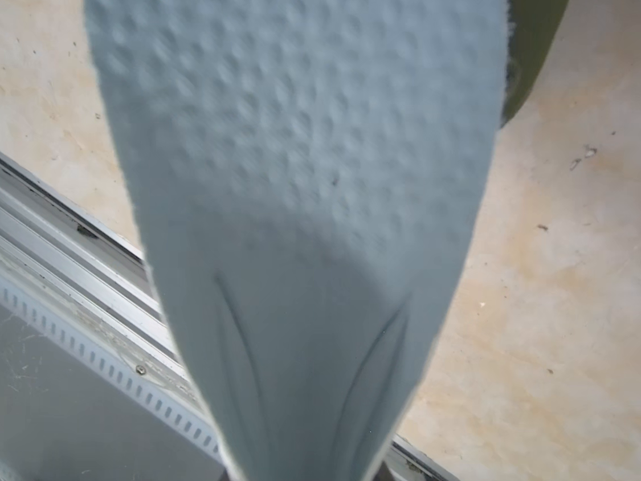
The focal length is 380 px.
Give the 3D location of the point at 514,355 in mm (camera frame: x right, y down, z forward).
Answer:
(114, 63, 229)

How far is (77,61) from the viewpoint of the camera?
0.23m

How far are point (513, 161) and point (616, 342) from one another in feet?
0.36

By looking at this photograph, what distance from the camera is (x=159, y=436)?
1.220 feet

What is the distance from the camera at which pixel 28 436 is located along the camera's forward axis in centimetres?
45.4

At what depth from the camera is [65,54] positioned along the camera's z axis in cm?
23.5

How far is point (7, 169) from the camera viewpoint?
292 mm

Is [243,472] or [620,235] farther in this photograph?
[620,235]

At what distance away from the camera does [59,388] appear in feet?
1.28

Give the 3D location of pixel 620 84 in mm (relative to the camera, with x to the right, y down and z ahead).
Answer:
(123, -59, 162)

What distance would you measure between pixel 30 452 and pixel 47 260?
0.31 m

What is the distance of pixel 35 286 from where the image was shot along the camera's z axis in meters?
0.33

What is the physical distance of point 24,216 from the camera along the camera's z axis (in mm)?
305

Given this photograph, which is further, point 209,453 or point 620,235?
point 209,453

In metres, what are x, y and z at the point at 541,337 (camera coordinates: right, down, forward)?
(0.124, 0.051, 0.219)

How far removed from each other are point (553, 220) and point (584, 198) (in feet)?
0.05

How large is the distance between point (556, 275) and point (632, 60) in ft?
0.31

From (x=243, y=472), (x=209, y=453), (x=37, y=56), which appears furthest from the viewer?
(x=209, y=453)

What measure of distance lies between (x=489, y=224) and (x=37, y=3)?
0.942ft

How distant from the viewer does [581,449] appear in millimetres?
242

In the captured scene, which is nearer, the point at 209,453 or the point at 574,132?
the point at 574,132

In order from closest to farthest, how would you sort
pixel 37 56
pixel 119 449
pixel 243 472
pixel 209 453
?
pixel 243 472 → pixel 37 56 → pixel 209 453 → pixel 119 449

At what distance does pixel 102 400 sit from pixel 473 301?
1.182 feet
